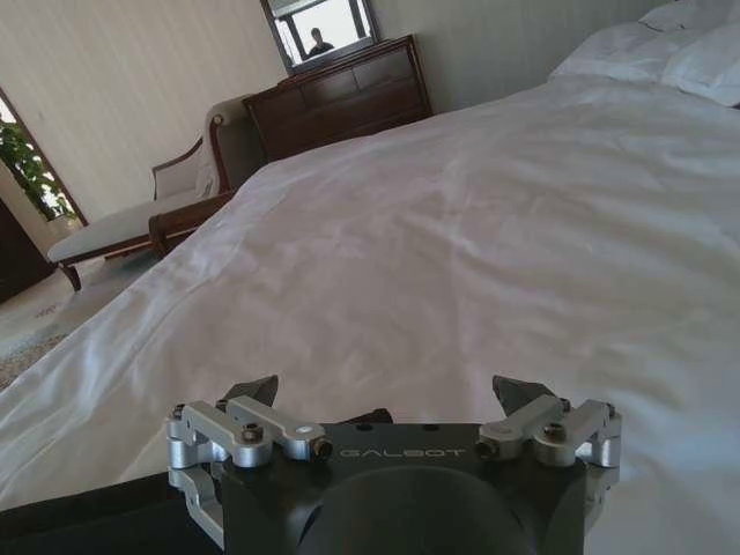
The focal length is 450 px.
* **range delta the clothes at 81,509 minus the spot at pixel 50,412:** -20.4 cm
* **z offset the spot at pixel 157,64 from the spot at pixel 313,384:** 298.7 cm
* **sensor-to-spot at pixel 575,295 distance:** 41.2 cm
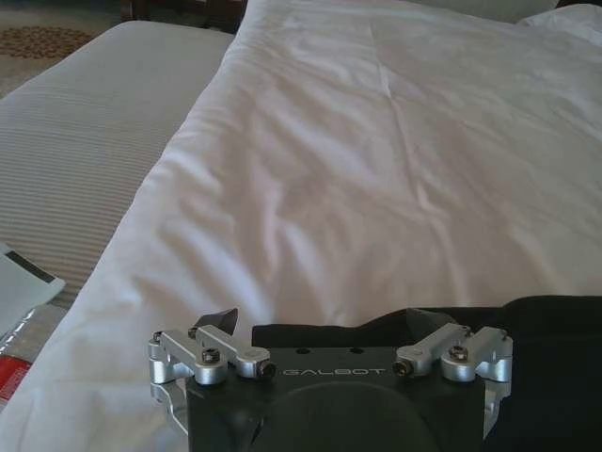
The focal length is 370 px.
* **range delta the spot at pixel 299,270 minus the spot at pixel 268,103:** -23.8 cm
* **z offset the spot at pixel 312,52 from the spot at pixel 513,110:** 10.7 cm
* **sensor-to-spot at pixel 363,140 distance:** 47.9 cm
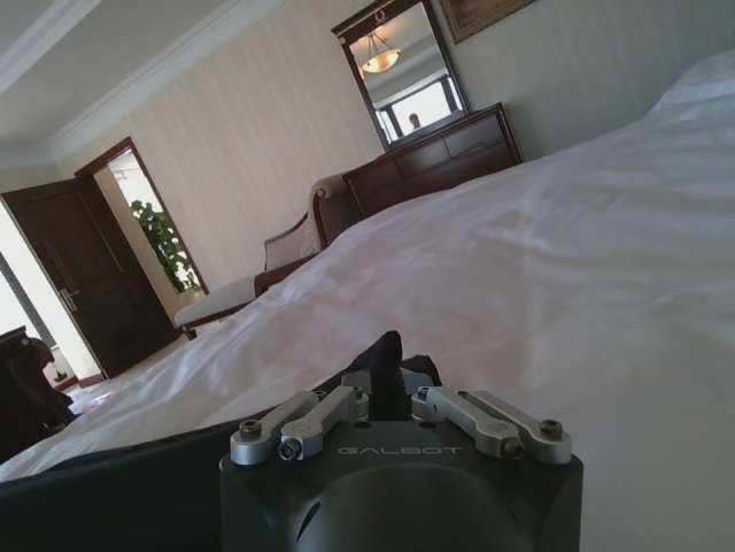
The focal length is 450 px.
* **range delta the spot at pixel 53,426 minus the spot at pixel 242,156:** -105.7 cm
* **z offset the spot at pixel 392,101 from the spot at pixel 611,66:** 50.5 cm
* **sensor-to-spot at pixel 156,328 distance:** 500.3 cm
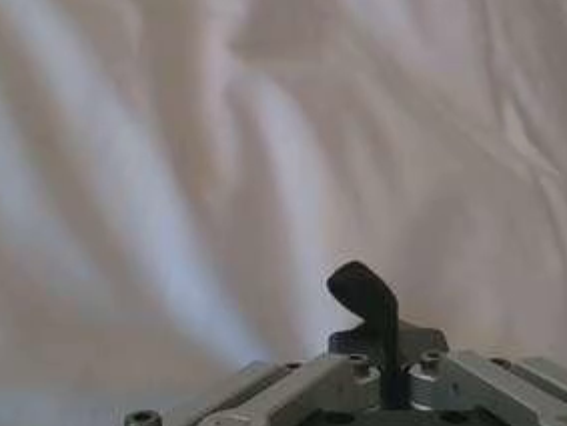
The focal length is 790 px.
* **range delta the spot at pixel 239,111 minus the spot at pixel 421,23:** -13.8 cm
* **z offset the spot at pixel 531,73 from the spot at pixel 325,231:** 18.0 cm
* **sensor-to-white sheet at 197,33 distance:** 28.2 cm
